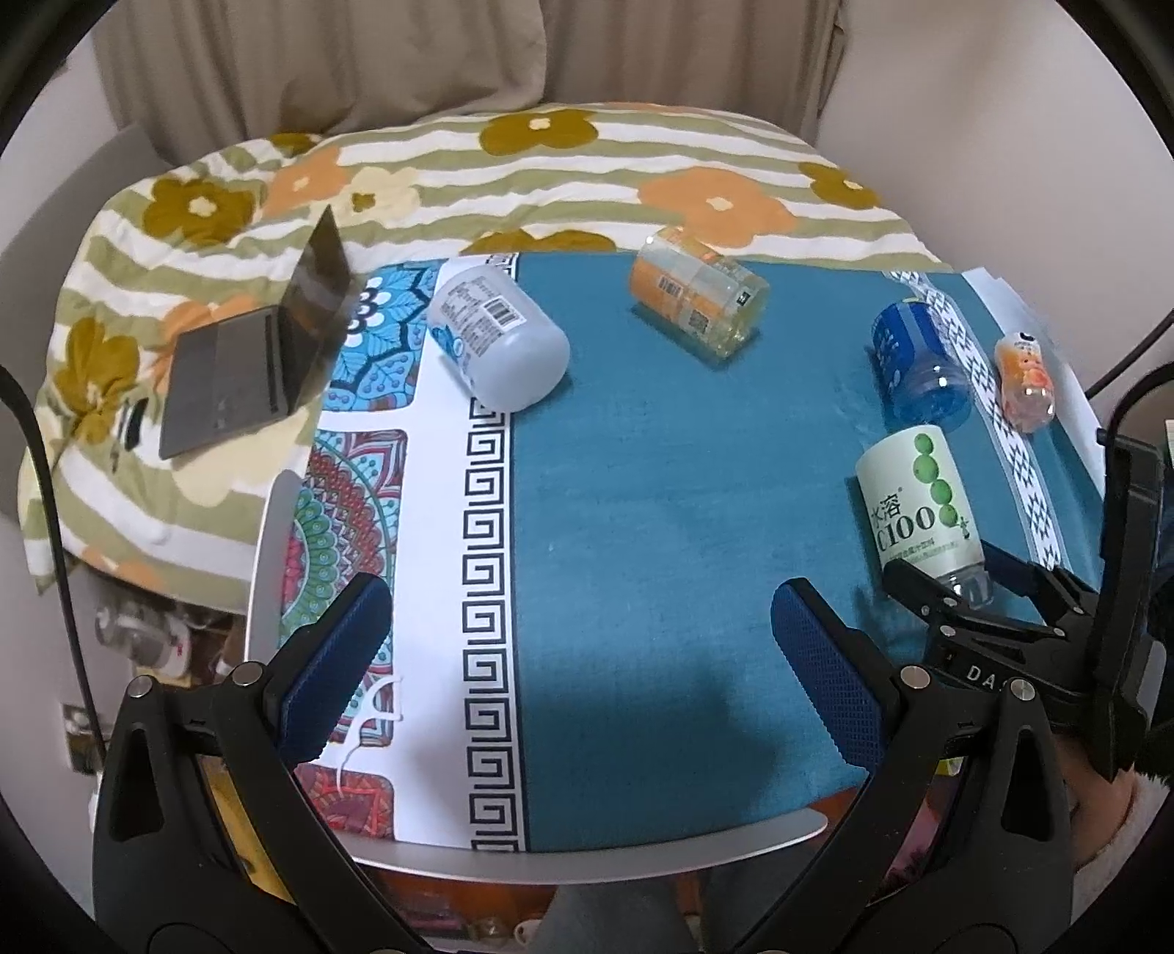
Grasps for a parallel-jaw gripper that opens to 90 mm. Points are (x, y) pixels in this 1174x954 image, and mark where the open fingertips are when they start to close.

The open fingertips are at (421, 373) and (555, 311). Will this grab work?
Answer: Yes

